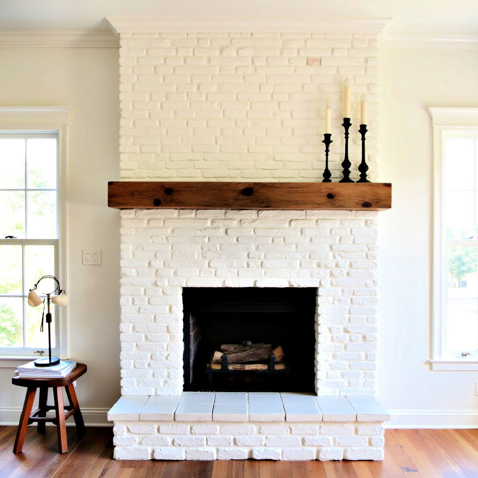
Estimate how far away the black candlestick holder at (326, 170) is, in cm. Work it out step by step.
Edge pixels: (327, 133), (327, 182)
Physical span ≈ 30.9 cm
Apparent span = 182 - 133 = 49 px
Focal length ≈ 410 px
Distance from the camera = focal length * physical span / apparent span = 410 * 30.9 / 49 = 258.6 cm
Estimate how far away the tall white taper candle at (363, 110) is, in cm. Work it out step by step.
Edge pixels: (363, 95), (363, 124)
Physical span ≈ 17.6 cm
Apparent span = 124 - 95 = 29 px
Distance from the camera = focal length * physical span / apparent span = 410 * 17.6 / 29 = 248.8 cm
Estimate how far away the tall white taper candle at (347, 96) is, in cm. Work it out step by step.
Edge pixels: (346, 79), (346, 117)
Physical span ≈ 23.6 cm
Apparent span = 117 - 79 = 38 px
Distance from the camera = focal length * physical span / apparent span = 410 * 23.6 / 38 = 254.6 cm
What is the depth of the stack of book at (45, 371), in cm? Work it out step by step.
Edge pixels: (16, 369), (73, 369)
Physical span ≈ 35.7 cm
Apparent span = 73 - 16 = 57 px
Distance from the camera = focal length * physical span / apparent span = 410 * 35.7 / 57 = 256.8 cm
